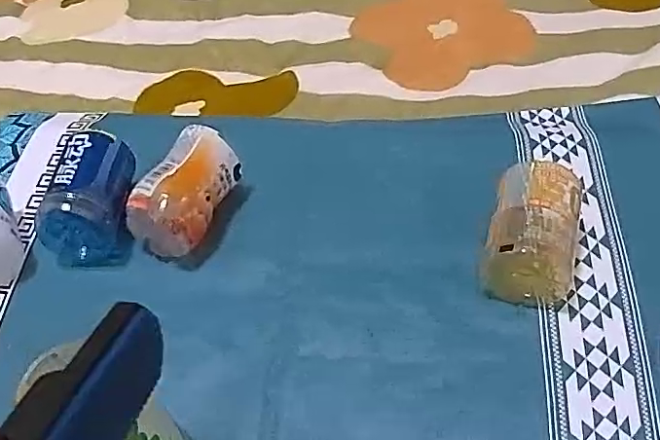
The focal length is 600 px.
### Width of the orange-filled bottle @ (173, 203) please. Give it in mm. Return JSON.
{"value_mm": 54}

### Compute the depth of the orange-filled bottle @ (173, 203) in camera coordinates. Give it in mm. Return JSON.
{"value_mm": 378}

